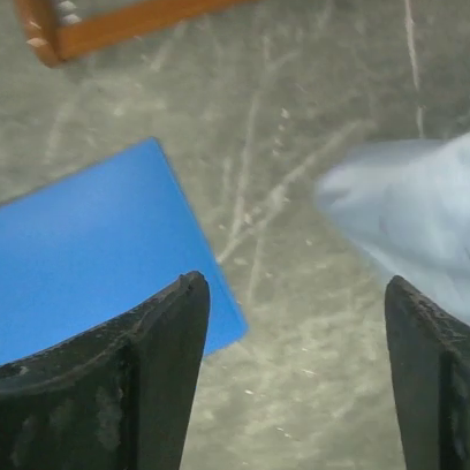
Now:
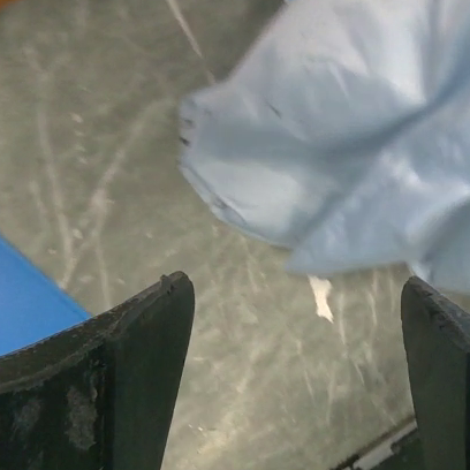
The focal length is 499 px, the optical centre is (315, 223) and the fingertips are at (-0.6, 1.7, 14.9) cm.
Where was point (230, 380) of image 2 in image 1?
[330, 403]
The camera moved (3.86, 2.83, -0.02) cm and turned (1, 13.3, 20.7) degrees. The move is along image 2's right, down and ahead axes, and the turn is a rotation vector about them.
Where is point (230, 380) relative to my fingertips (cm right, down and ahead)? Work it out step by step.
Same point in image 1: (330, 403)
Lens distortion: small
Corrected for the turn = (330, 403) rotated by (-1, -13.3, -20.7) degrees = (281, 417)
Parallax in x = 281 − 230 = 51 px
Pixels from centre = 281 − 315 = -34 px
Depth = (focal length × move right − pixels from centre × move ahead) ÷ parallax = (499 × 3.86 − (-34) × (-0.02)) ÷ 51 = (1926.14 − 0.68) ÷ 51 = 1925.46 ÷ 51 = 37.8 cm
Right of the camera = (x − centre x) × depth ÷ focal length = (230 − 315) × 37.8 ÷ 499 = -6.4 cm
Down from the camera = (y − centre y) × depth ÷ focal length = (380 − 223) × 37.8 ÷ 499 = 11.9 cm
Offset = (right, down, depth) − fingertips = (-6.4, 11.9, 37.8) − (-0.6, 1.7, 14.9) = (-5.8, 10.2, 22.9) cm
Would the fingertips close on that exact spot? no
